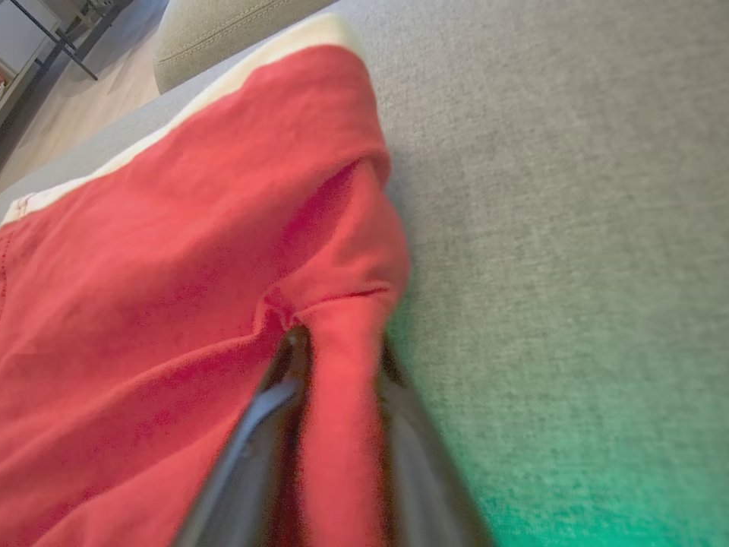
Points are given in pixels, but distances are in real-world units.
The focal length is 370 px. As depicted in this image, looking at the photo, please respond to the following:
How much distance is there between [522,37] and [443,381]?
117 mm

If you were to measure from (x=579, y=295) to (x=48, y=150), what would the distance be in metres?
2.137

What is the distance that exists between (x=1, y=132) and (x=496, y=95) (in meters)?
2.914

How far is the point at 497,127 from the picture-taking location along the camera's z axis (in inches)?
4.62

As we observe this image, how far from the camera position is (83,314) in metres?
0.093

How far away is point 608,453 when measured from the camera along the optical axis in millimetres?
71

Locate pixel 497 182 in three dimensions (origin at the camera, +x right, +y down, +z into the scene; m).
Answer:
(0.036, -0.025, 0.108)

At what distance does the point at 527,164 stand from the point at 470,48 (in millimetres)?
60

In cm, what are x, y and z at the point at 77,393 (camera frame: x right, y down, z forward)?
(-8.0, 3.3, 9.5)

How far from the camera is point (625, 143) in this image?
0.328ft

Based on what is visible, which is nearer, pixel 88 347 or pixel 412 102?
pixel 88 347

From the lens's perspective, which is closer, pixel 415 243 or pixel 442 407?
pixel 442 407

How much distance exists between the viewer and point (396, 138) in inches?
5.18

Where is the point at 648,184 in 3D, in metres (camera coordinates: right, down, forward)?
(0.065, -0.020, 0.093)

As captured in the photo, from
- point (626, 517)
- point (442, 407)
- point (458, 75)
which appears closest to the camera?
point (626, 517)

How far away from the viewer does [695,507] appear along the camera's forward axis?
63mm

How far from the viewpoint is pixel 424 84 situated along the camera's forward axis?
0.140 m

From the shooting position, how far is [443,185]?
0.115m

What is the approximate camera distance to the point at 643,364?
0.076 m

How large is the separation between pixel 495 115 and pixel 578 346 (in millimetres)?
74

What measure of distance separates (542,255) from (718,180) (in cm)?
3.9

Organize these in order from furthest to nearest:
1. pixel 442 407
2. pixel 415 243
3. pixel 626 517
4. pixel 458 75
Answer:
1. pixel 458 75
2. pixel 415 243
3. pixel 442 407
4. pixel 626 517

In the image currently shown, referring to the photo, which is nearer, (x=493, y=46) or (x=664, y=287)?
(x=664, y=287)
